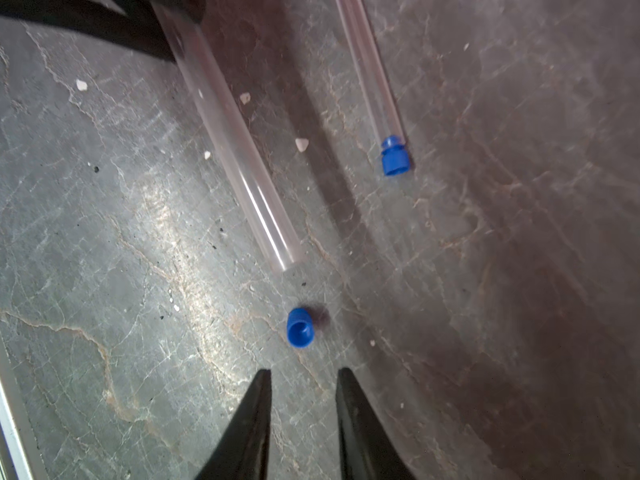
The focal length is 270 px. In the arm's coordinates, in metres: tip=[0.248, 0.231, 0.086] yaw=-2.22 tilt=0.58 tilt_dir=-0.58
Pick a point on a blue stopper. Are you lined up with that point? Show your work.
Blue stopper: at (300, 329)
Going straight down, the gripper lands at: (307, 340)
Gap right in the image ≈ -0.005 m
Gap up in the image ≈ 0.006 m
Image right, in the arm's axes = (cos(yaw), sin(yaw)) = (cos(-2.22), sin(-2.22)) = (-0.605, -0.797)
Image up, in the arm's axes = (-sin(yaw), cos(yaw)) = (0.797, -0.605)
Move = gap right × image right + gap up × image up = -0.005 × (-0.605, -0.797) + 0.006 × (0.797, -0.605) = (0.008, 0.000) m
Goal = tip + move = (0.248, 0.231) + (0.008, 0.000) = (0.256, 0.231) m
Length of the move = √(0.008² + 0.000²) = 0.008 m
Lined up (within 0.02 m)? 0.008 < 0.02, so yes
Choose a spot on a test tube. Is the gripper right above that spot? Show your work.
Test tube: at (396, 164)
Going straight down, the gripper lands at: (307, 340)
Gap right in the image ≈ 0.053 m
Gap up in the image ≈ 0.098 m
Image right, in the arm's axes = (cos(yaw), sin(yaw)) = (cos(-2.22), sin(-2.22)) = (-0.605, -0.797)
Image up, in the arm's axes = (-sin(yaw), cos(yaw)) = (0.797, -0.605)
Move = gap right × image right + gap up × image up = 0.053 × (-0.605, -0.797) + 0.098 × (0.797, -0.605) = (0.046, -0.102) m
Goal = tip + move = (0.248, 0.231) + (0.046, -0.102) = (0.294, 0.129) m
Length of the move = √(0.046² + (-0.102)²) = 0.112 m
Lined up (within 0.02 m)? 0.112 ≥ 0.02, so no
